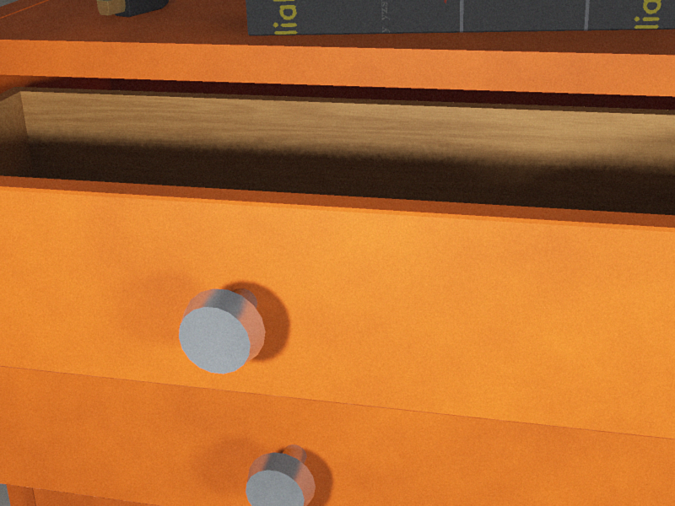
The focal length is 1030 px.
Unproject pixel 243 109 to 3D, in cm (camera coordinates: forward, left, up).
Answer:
(50.1, 4.6, 7.0)

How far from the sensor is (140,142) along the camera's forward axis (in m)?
0.522

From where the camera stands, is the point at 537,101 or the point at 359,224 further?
the point at 537,101

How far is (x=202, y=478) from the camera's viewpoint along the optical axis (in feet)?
1.463

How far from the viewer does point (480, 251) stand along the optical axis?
322 mm

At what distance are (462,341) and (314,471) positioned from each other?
0.123m

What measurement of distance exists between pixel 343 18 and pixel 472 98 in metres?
0.159

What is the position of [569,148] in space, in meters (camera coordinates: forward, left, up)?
(0.469, -0.105, 0.048)

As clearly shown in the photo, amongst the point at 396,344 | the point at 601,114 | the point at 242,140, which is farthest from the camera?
the point at 242,140

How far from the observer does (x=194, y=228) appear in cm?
34.4

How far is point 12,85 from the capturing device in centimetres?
55.3

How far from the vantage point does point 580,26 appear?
0.462 metres

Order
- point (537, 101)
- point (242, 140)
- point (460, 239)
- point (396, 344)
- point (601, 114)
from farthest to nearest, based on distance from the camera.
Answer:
point (537, 101) → point (242, 140) → point (601, 114) → point (396, 344) → point (460, 239)

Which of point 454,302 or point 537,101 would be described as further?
point 537,101

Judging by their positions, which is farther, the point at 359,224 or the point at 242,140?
the point at 242,140

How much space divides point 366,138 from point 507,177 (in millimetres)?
69

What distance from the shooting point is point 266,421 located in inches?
16.73

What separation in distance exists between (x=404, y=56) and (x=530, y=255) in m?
0.156

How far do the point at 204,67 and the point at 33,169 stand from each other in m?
0.131

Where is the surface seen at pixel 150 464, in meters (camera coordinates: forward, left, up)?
(0.450, 0.081, -0.092)

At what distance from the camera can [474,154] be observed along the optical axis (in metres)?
0.481

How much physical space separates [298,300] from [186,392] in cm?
10.6

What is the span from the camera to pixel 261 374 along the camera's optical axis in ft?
1.184
